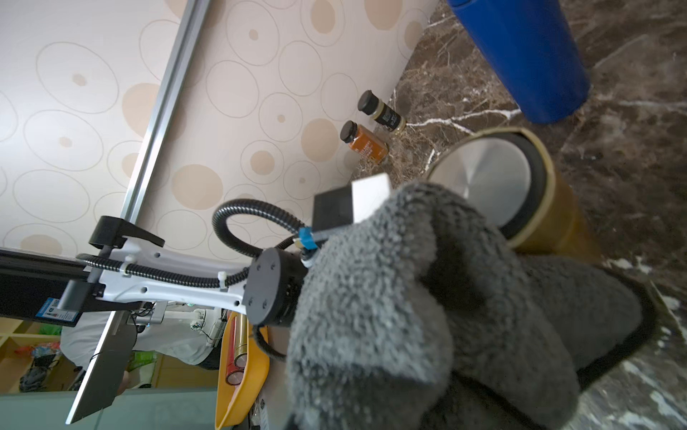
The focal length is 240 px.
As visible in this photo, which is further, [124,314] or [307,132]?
[124,314]

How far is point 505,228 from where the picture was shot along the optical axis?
0.099 meters

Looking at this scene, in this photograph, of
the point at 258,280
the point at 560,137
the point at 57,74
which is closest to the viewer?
the point at 258,280

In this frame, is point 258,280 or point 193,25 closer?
point 258,280

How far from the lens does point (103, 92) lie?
441mm

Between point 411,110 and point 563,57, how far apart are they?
0.299 m

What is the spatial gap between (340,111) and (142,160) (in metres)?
0.447

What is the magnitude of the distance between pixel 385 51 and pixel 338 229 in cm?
63.3

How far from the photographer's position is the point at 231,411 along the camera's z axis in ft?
2.067

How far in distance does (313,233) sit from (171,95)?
1.666ft

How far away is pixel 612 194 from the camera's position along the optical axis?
236 mm

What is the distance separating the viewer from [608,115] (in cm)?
25.5

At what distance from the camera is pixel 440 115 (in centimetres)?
44.7

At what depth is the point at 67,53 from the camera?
406 mm

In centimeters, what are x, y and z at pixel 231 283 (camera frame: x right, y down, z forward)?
(-12.0, 7.1, 25.9)

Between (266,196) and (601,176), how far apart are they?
2.005 ft

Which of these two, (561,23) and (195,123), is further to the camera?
(195,123)

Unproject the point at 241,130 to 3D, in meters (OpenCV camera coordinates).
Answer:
(-0.233, -0.178, 0.554)

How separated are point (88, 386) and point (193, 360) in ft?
2.013

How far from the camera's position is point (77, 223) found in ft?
1.651

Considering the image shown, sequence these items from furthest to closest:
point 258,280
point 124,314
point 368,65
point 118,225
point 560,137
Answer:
1. point 124,314
2. point 368,65
3. point 560,137
4. point 118,225
5. point 258,280

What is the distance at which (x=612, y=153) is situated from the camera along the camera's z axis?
0.244 meters

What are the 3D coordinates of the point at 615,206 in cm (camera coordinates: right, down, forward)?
(26.5, -0.7, 23.1)
